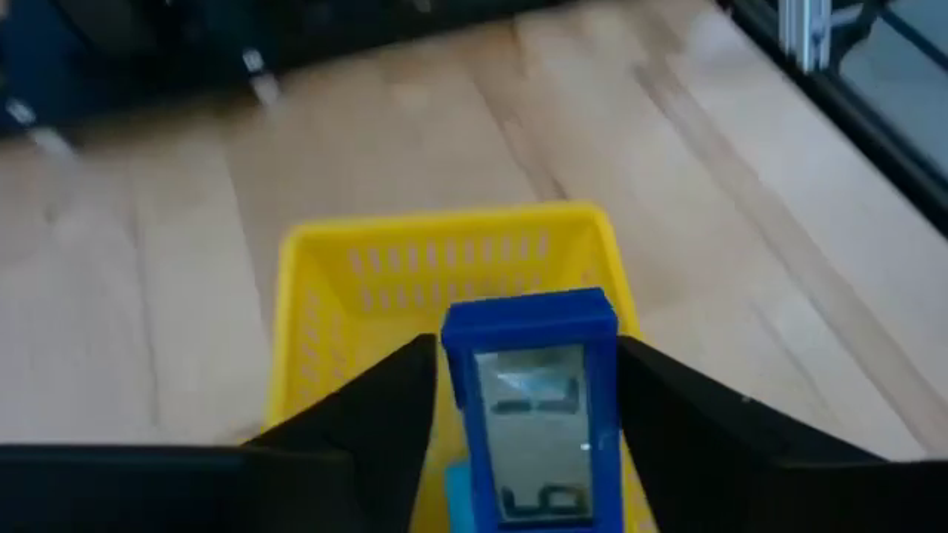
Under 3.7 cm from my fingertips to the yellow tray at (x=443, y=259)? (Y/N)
N.
